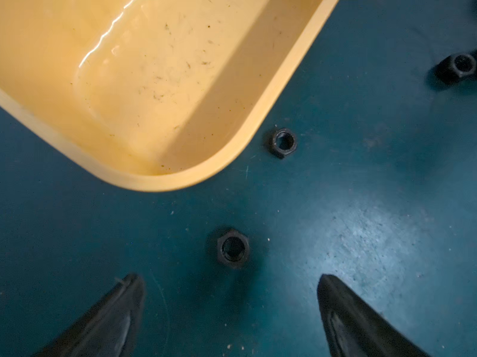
depth from camera for the small black nut seen at column 457, row 67
Use cm. 14.5
How much do the fingers need to go left or right to get in line with the small black nut seen at column 457, row 67? Use cm. Use signs: + is right. 16.4
